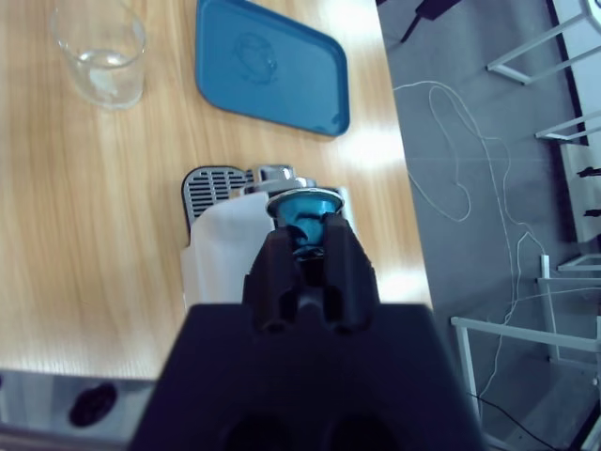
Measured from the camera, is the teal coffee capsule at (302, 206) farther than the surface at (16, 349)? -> no
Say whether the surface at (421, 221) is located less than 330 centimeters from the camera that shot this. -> yes
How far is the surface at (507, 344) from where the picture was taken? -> ~197.4 centimeters
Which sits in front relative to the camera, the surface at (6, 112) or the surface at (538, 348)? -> the surface at (6, 112)
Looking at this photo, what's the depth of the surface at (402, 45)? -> ~172.2 centimeters
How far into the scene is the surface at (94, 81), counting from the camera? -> ~25.8 centimeters
